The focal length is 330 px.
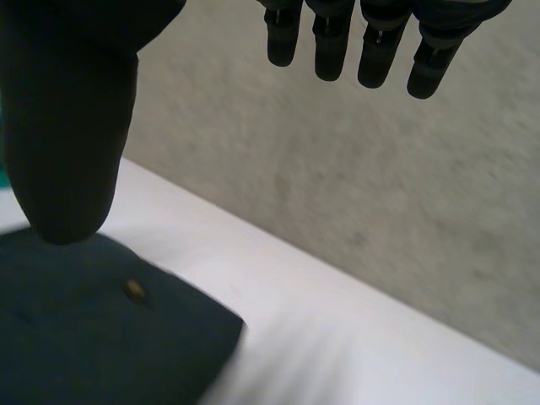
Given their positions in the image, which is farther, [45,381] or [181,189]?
[181,189]

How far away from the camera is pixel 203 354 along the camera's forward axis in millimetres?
313

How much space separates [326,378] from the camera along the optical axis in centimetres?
34.0

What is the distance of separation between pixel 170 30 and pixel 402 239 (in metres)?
0.68

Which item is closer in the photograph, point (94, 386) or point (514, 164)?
point (94, 386)

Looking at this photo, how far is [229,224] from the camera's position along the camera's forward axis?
67.2 centimetres

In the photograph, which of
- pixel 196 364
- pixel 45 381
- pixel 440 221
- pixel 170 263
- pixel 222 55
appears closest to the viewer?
pixel 45 381

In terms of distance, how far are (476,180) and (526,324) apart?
0.24 metres

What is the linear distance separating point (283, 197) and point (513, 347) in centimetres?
46.3

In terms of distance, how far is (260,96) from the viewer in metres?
0.68

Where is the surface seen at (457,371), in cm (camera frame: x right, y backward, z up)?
(25.6, -44.2, -23.1)

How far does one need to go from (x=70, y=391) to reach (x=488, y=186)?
59.8cm

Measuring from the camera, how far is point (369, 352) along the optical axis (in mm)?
413

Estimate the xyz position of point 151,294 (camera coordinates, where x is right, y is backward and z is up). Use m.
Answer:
(-0.126, -0.361, -0.103)

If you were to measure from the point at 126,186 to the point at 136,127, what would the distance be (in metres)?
0.23

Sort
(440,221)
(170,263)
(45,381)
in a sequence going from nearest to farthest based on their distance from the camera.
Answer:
(45,381) < (170,263) < (440,221)

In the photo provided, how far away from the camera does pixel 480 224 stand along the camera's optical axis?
21.19 inches

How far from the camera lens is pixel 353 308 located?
51.2 centimetres

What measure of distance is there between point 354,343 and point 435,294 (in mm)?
244

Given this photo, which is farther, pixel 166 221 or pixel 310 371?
pixel 166 221

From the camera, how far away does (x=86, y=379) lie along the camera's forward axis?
0.835 ft

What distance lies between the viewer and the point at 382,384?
1.186ft

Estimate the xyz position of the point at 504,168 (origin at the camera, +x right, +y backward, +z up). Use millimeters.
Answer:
(372, -517, 49)
